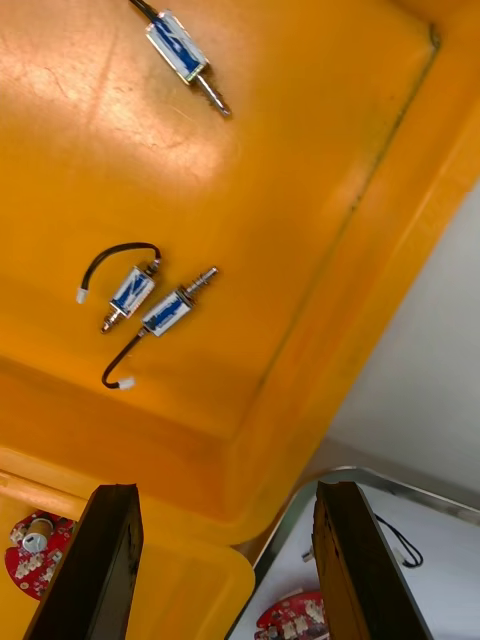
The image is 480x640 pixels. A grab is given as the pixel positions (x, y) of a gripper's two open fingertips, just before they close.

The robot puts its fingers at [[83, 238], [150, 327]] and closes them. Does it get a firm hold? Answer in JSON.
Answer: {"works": true}

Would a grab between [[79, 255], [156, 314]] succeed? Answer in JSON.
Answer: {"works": true}

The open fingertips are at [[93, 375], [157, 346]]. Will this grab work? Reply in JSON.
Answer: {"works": true}

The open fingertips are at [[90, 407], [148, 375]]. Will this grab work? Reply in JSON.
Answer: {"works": false, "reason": "finger_hits_object"}

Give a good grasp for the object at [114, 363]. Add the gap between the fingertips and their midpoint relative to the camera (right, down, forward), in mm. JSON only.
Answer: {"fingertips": [[109, 335], [138, 393]], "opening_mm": 41, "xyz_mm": [-64, 33, 238]}

